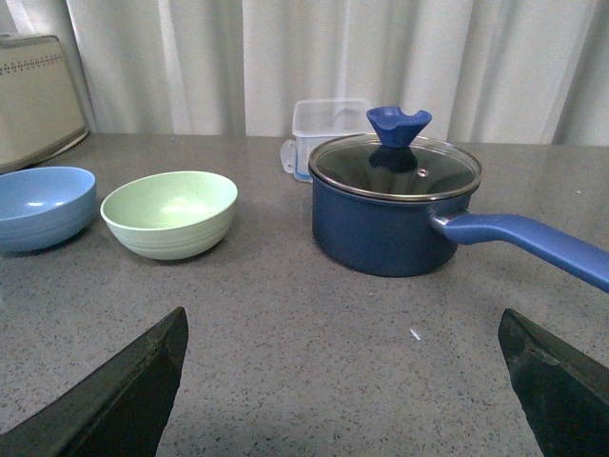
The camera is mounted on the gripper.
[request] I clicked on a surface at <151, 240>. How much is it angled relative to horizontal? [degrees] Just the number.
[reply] 76
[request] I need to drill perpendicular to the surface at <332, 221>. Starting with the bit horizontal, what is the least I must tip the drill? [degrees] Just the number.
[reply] 4
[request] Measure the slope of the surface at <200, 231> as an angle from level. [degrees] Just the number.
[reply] 78
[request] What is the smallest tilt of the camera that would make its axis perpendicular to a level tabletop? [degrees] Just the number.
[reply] 60
